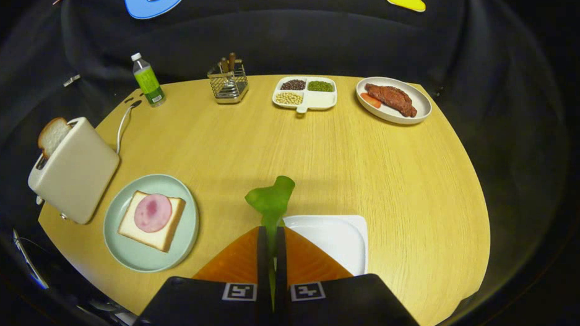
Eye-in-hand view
The point at (322, 9) is it farther from camera than the point at (408, 215)? Reply YES or NO. YES
How far is the white square tray located at (337, 233) from me, looking through this camera? Depth: 25.6 centimetres.
Estimate how far from the lens the ham-topped bread slice located at (152, 219) is. Looks like 25.1 centimetres.
please estimate depth for the point at (247, 76) The camera is 64.4 centimetres from the point at (247, 76).
